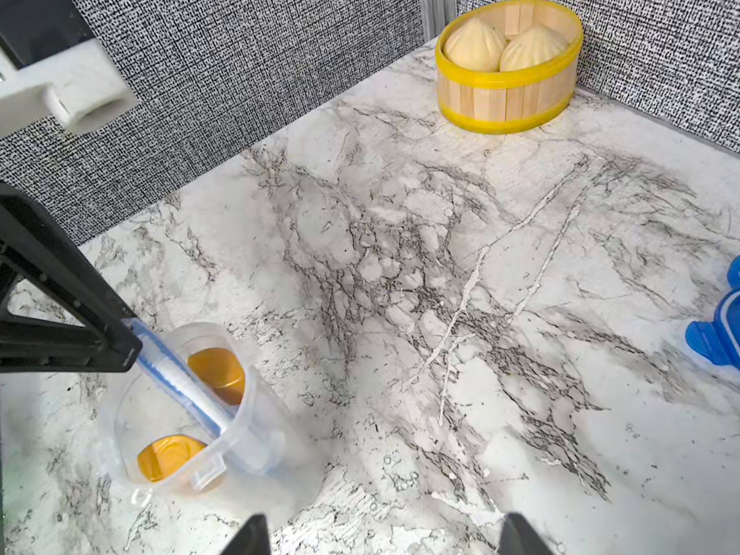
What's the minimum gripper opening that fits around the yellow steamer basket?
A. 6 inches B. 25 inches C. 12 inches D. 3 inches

A. 6 inches

